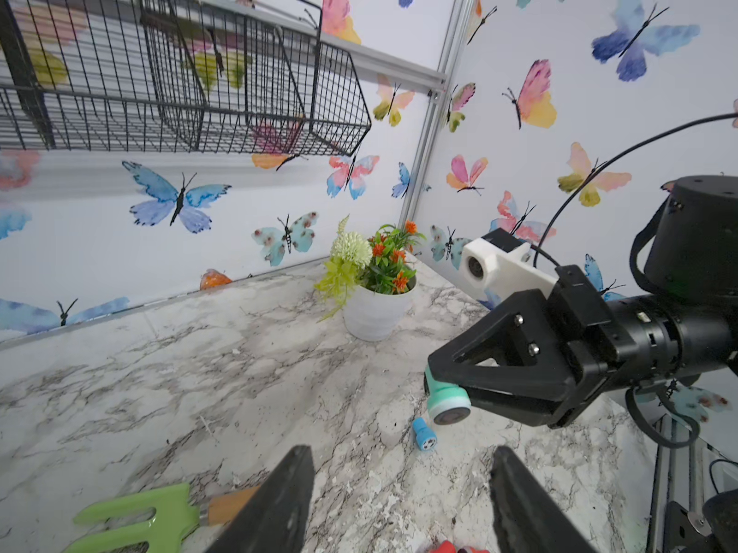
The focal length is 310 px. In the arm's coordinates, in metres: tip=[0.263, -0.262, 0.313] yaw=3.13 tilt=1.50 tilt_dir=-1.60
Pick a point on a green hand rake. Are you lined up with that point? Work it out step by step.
Green hand rake: pixel (170, 519)
Spot straight below the gripper: below the picture
Offset right in the picture ≈ -0.152 m
Offset up in the picture ≈ 0.090 m
Picture right, in the arm's axes = (cos(yaw), sin(yaw)) = (cos(3.13), sin(3.13)) = (-1.000, 0.012)
Picture up, in the arm's axes = (-sin(yaw), cos(yaw)) = (-0.012, -1.000)
Move = offset right × picture right + offset up × picture up = -0.152 × (-1.000, 0.012) + 0.090 × (-0.012, -1.000) = (0.151, -0.092) m
Target = tip + move = (0.263, -0.262) + (0.151, -0.092) = (0.414, -0.354) m
Length of the move = √(0.151² + (-0.092)²) = 0.177 m
Lined up (within 0.02 m)? 0.177 ≥ 0.02, so no
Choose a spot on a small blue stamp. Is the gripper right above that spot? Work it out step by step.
Small blue stamp: pixel (422, 434)
Spot straight below the gripper: below the picture
Offset right in the picture ≈ 0.108 m
Offset up in the picture ≈ 0.209 m
Picture right, in the arm's axes = (cos(yaw), sin(yaw)) = (cos(3.13), sin(3.13)) = (-1.000, 0.012)
Picture up, in the arm's axes = (-sin(yaw), cos(yaw)) = (-0.012, -1.000)
Move = offset right × picture right + offset up × picture up = 0.108 × (-1.000, 0.012) + 0.209 × (-0.012, -1.000) = (-0.111, -0.208) m
Target = tip + move = (0.263, -0.262) + (-0.111, -0.208) = (0.152, -0.470) m
Length of the move = √((-0.111)² + (-0.208)²) = 0.236 m
Lined up (within 0.02 m)? 0.236 ≥ 0.02, so no
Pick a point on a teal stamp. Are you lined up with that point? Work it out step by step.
Teal stamp: pixel (446, 399)
Spot straight below the gripper: below the picture
Offset right in the picture ≈ 0.035 m
Offset up in the picture ≈ 0.053 m
Picture right, in the arm's axes = (cos(yaw), sin(yaw)) = (cos(3.13), sin(3.13)) = (-1.000, 0.012)
Picture up, in the arm's axes = (-sin(yaw), cos(yaw)) = (-0.012, -1.000)
Move = offset right × picture right + offset up × picture up = 0.035 × (-1.000, 0.012) + 0.053 × (-0.012, -1.000) = (-0.036, -0.053) m
Target = tip + move = (0.263, -0.262) + (-0.036, -0.053) = (0.227, -0.315) m
Length of the move = √((-0.036)² + (-0.053)²) = 0.064 m
Lined up (within 0.02 m)? 0.064 ≥ 0.02, so no
